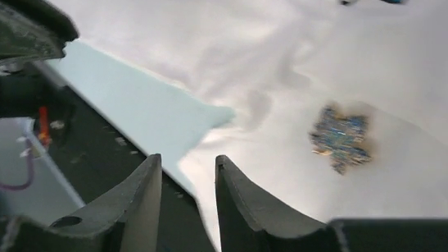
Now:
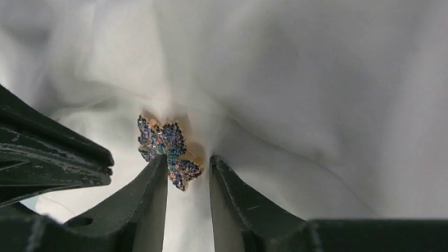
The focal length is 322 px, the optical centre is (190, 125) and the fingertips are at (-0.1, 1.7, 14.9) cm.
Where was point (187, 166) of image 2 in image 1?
[357, 153]
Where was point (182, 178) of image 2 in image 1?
[344, 162]
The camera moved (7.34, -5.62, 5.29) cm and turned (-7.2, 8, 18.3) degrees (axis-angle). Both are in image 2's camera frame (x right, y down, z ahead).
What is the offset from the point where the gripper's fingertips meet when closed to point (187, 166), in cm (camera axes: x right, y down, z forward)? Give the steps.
Same point in image 1: (357, 153)
Lens distortion: small
Corrected for the turn = (357, 153) rotated by (7.2, -8, -18.3) degrees = (299, 68)
Disparity in x = 299 − 187 = 112 px
Pixels from centre = 299 − 190 = 109 px
Depth = (focal length × move right − pixels from centre × move ahead) ÷ disparity = (322 × 7.34 − 109 × 5.29) ÷ 112 = (2363.48 − 576.61) ÷ 112 = 1786.87 ÷ 112 = 16.0 cm
Right of the camera = (x − centre x) × depth ÷ focal length = (187 − 190) × 16.0 ÷ 322 = -0.1 cm
Down from the camera = (y − centre y) × depth ÷ focal length = (166 − 125) × 16.0 ÷ 322 = 2.0 cm
Offset = (right, down, depth) − fingertips = (-0.1, 2.0, 16.0) − (-0.1, 1.7, 14.9) = (0.0, 0.3, 1.1) cm
Would the fingertips close on that exact spot? yes
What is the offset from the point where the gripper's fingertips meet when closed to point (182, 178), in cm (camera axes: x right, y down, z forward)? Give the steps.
Same point in image 1: (344, 162)
Lens distortion: small
Corrected for the turn = (344, 162) rotated by (7.2, -8, -18.3) degrees = (290, 80)
Disparity in x = 290 − 182 = 108 px
Pixels from centre = 290 − 190 = 100 px
Depth = (focal length × move right − pixels from centre × move ahead) ÷ disparity = (322 × 7.34 − 100 × 5.29) ÷ 108 = (2363.48 − 529) ÷ 108 = 1834.48 ÷ 108 = 17.0 cm
Right of the camera = (x − centre x) × depth ÷ focal length = (182 − 190) × 17.0 ÷ 322 = -0.4 cm
Down from the camera = (y − centre y) × depth ÷ focal length = (178 − 125) × 17.0 ÷ 322 = 2.8 cm
Offset = (right, down, depth) − fingertips = (-0.4, 2.8, 17.0) − (-0.1, 1.7, 14.9) = (-0.3, 1.1, 2.1) cm
Would the fingertips close on that exact spot? no
